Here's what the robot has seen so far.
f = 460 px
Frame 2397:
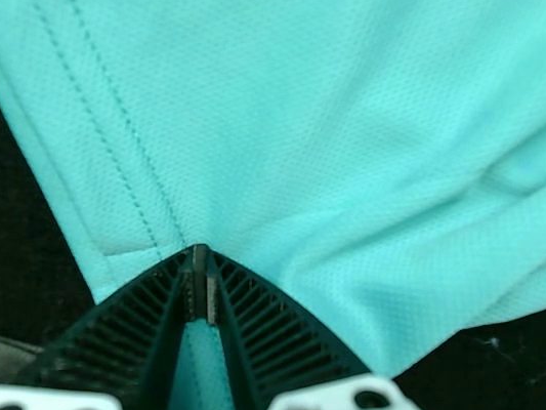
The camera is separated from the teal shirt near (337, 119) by 4.7 inches.
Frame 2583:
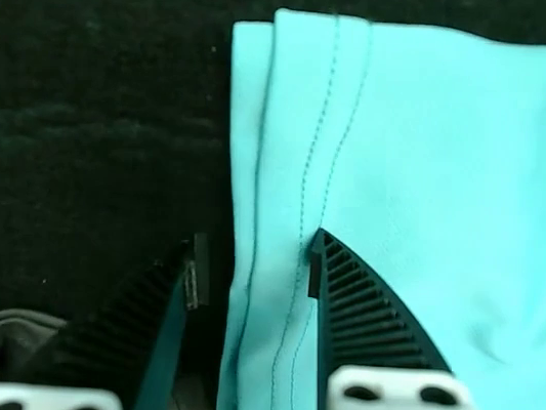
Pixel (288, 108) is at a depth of 4.1 inches.
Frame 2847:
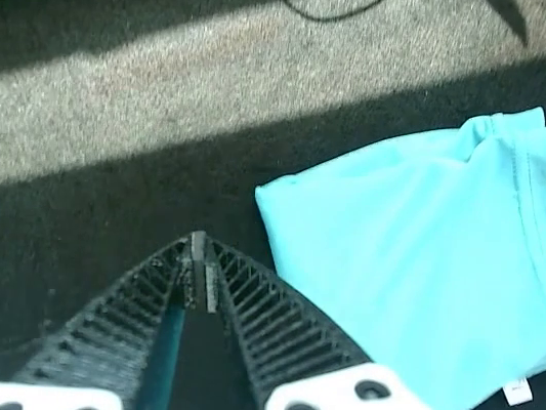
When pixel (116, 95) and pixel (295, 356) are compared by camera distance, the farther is pixel (116, 95).
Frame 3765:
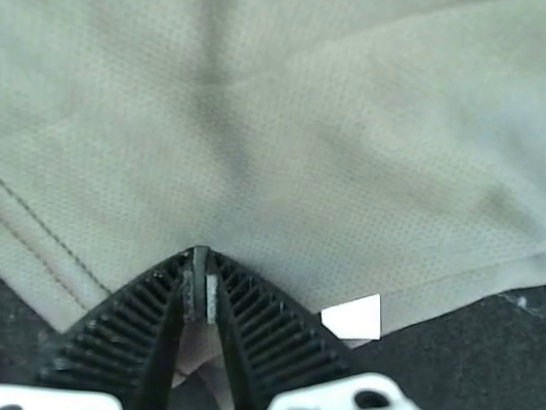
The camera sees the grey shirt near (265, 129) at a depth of 4.9 inches.
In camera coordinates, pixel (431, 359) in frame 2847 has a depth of 10.5 inches.
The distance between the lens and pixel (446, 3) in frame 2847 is 10.2 inches.
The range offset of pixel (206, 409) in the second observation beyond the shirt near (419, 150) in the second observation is 1.9 inches.
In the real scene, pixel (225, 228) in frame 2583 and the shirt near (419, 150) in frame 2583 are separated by 2.0 inches, point to point.
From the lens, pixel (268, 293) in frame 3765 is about 4.7 inches away.
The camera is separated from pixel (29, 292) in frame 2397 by 5.3 inches.
